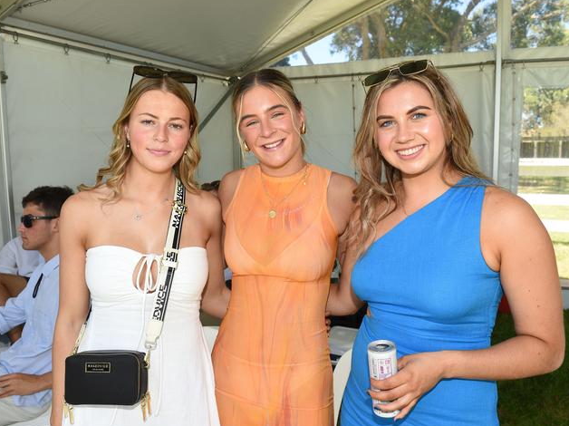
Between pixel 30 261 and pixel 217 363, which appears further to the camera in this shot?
pixel 30 261

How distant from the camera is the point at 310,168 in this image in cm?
213

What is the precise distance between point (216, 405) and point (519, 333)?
1.11 m

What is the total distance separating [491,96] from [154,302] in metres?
6.05

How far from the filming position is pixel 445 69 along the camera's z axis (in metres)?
6.77

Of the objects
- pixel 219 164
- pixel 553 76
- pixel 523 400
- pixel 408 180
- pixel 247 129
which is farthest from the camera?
pixel 219 164

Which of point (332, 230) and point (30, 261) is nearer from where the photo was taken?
point (332, 230)

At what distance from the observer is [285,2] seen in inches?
243

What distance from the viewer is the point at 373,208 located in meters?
1.80

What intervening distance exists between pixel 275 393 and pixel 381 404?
606 millimetres

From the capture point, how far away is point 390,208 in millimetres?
1764

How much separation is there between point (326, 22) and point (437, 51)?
1.63 m

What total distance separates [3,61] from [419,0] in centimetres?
545

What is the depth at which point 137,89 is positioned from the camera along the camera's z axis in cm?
192

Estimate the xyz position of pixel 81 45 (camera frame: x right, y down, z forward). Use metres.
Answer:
(-2.16, -1.78, 5.43)

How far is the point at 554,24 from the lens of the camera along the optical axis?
6.63m

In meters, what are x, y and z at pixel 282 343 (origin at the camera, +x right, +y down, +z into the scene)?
(-0.01, 0.48, 1.88)

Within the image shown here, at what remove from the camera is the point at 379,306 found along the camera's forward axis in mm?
1635

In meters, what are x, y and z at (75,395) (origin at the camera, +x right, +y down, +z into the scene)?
(-0.67, 0.58, 1.63)

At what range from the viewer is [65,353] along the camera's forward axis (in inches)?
72.4

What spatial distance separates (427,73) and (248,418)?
4.43 ft

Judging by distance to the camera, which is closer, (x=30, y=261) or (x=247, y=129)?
(x=247, y=129)

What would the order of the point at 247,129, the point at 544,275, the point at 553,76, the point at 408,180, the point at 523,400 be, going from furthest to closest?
the point at 553,76 → the point at 523,400 → the point at 247,129 → the point at 408,180 → the point at 544,275
